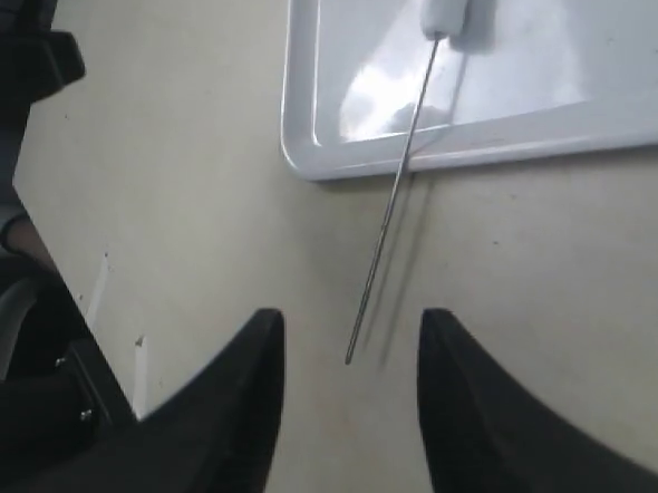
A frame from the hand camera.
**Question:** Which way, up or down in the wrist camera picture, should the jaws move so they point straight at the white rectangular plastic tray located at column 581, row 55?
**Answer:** up

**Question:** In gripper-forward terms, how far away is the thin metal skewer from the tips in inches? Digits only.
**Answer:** 5.9

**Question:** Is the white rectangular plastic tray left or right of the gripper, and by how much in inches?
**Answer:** 3.3 to the right

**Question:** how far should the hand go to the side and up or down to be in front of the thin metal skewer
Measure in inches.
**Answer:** 1.4 to the right; 1.5 up

